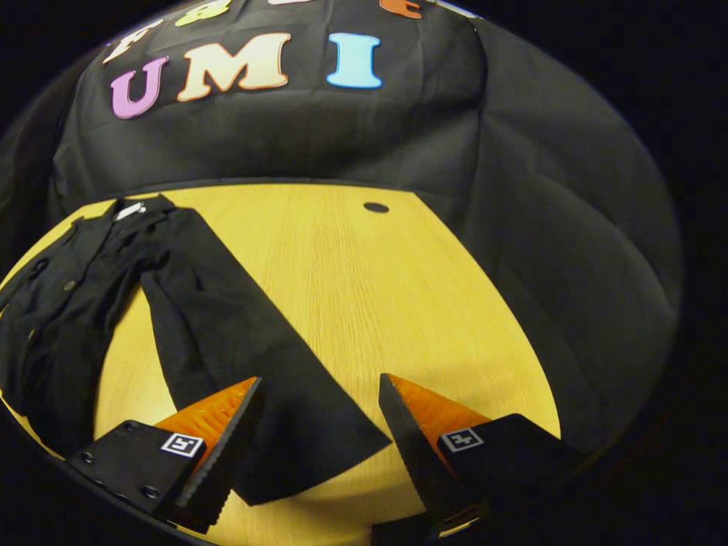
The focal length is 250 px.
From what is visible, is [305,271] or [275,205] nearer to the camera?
[305,271]

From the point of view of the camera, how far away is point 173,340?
6.77 inches

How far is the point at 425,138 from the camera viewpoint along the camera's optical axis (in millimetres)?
695

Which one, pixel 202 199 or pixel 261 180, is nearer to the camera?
pixel 202 199

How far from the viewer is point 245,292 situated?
25.0 cm

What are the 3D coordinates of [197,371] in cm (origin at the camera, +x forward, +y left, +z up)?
(16.0, 13.7, -9.3)

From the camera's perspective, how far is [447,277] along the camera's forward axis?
0.346m

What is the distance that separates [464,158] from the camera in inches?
29.03

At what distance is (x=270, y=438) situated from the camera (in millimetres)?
131

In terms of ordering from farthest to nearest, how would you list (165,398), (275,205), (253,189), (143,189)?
(143,189), (253,189), (275,205), (165,398)

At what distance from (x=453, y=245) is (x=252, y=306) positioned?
1.154 ft

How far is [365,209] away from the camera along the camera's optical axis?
0.495 metres

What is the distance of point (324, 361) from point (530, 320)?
664 mm

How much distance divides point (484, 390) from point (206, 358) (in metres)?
0.268

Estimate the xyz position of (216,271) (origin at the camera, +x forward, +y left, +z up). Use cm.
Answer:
(26.6, 17.7, 0.6)

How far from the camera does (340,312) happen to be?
257 millimetres

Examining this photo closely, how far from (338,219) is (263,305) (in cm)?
26.0
